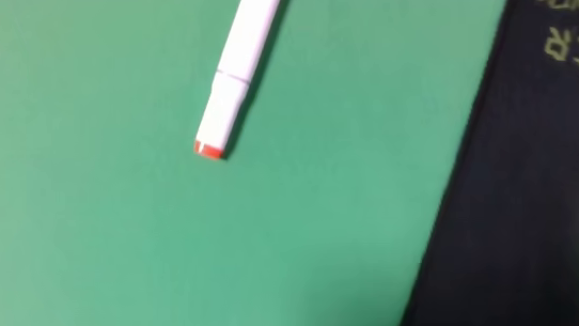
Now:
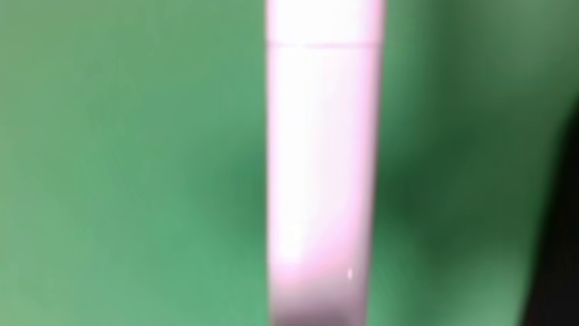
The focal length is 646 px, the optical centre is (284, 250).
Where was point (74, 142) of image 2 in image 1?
out of view
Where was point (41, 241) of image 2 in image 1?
out of view
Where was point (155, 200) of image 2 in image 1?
out of view
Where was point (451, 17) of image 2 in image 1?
out of view
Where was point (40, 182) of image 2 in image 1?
out of view
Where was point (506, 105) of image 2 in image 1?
out of view
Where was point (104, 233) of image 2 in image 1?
out of view
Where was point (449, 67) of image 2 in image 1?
out of view
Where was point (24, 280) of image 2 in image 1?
out of view
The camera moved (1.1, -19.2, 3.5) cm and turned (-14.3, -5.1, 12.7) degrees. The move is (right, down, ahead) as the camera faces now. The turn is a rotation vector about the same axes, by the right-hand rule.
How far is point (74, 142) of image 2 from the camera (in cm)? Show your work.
Same point in image 1: out of view, so can't triangulate
Depth ≈ 19.5 cm
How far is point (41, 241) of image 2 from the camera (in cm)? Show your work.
Same point in image 1: out of view, so can't triangulate
Depth ≈ 21.0 cm
